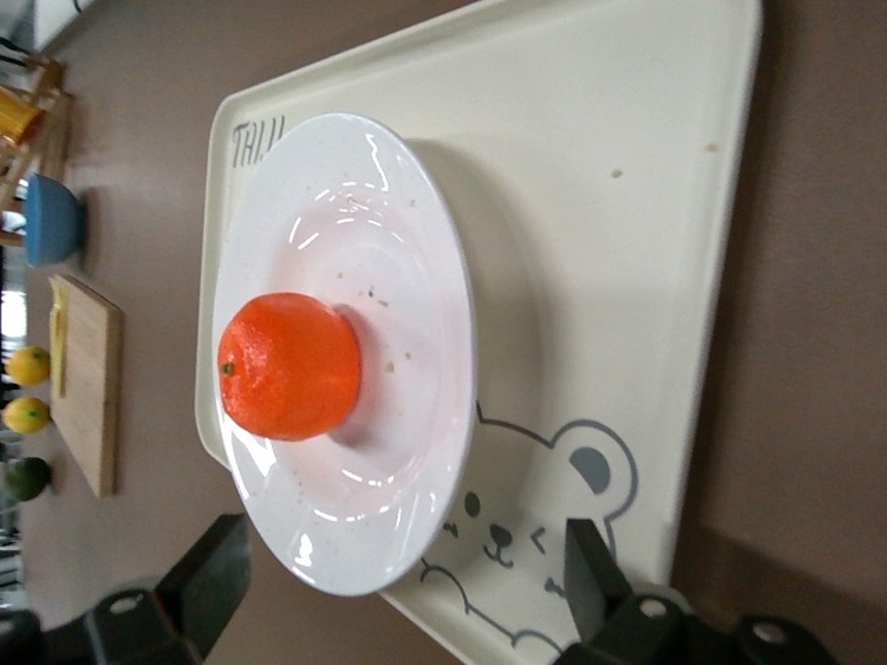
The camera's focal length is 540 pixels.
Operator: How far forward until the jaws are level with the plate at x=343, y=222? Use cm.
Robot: 10.9 centimeters
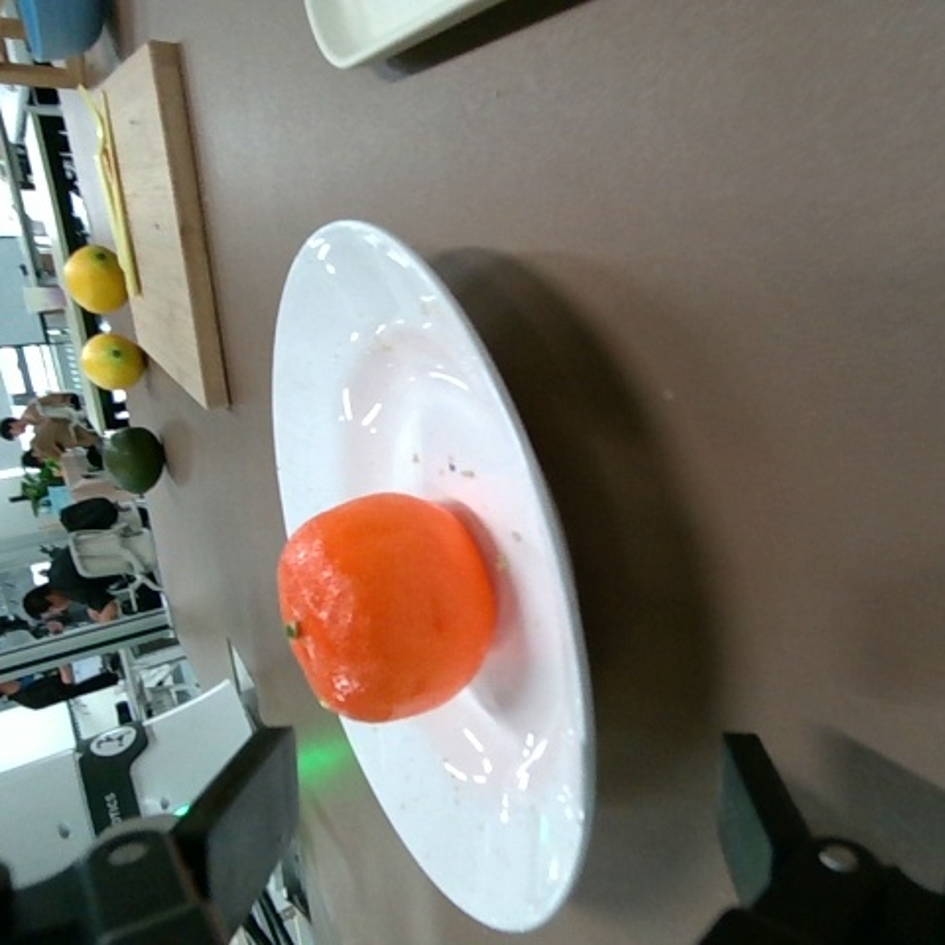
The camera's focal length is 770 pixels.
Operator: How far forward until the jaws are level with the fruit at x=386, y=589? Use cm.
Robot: 5.8 centimeters
